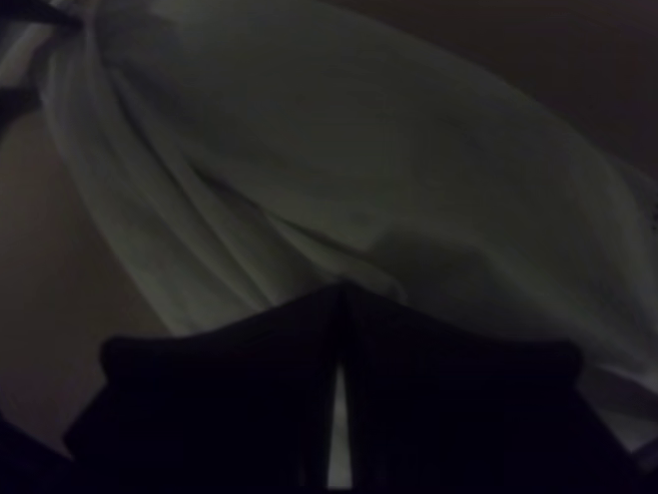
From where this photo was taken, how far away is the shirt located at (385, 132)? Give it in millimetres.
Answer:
128
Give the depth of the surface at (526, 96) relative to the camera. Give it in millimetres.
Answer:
127
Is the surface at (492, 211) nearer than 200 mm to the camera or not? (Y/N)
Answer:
Y
